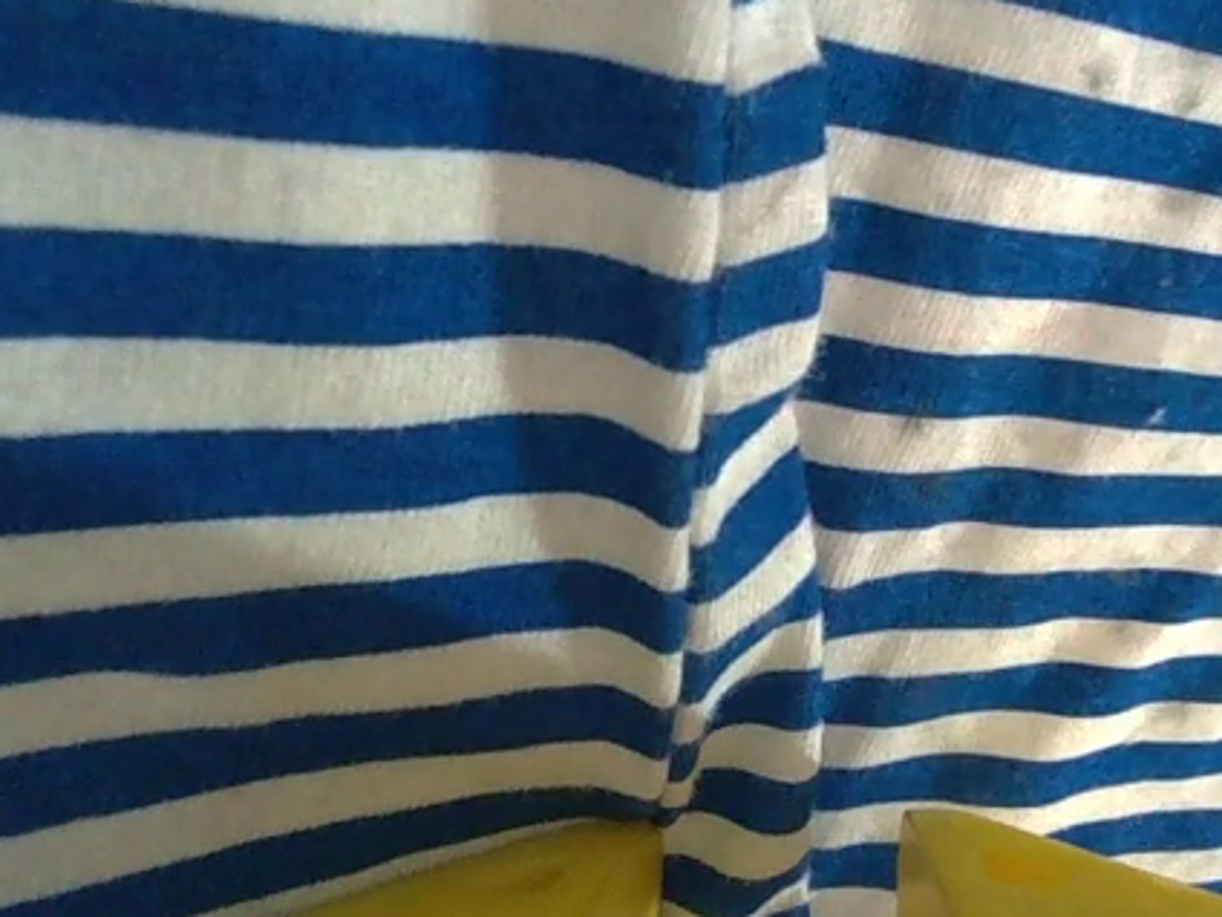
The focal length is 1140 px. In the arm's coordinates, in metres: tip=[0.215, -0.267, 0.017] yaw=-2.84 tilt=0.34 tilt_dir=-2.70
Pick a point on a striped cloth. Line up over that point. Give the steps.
Striped cloth: at (1148, 321)
Going straight down, the gripper lands at: (765, 870)
Error right in the picture ≈ 0.030 m
Error up in the picture ≈ 0.044 m
Picture right, in the arm's axes = (cos(yaw), sin(yaw)) = (cos(-2.84), sin(-2.84)) = (-0.955, -0.297)
Picture up, in the arm's axes = (-sin(yaw), cos(yaw)) = (0.297, -0.955)
Move = error right · picture right + error up · picture up = 0.030 · (-0.955, -0.297) + 0.044 · (0.297, -0.955) = (-0.016, -0.051) m
New position = tip + move = (0.215, -0.267) + (-0.016, -0.051) = (0.199, -0.318) m
Distance to move = √((-0.016)² + (-0.051)²) = 0.053 m
Lined up before moving (within 0.02 m)? 0.053 ≥ 0.02, so no
